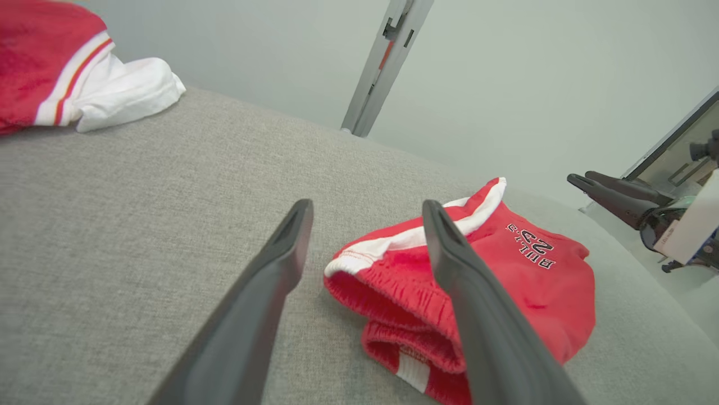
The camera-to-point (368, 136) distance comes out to 71 cm.
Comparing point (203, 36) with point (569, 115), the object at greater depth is point (569, 115).
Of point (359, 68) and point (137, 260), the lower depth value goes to point (137, 260).
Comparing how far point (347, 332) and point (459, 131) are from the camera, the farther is point (459, 131).
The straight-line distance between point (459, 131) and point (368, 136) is 25 cm.
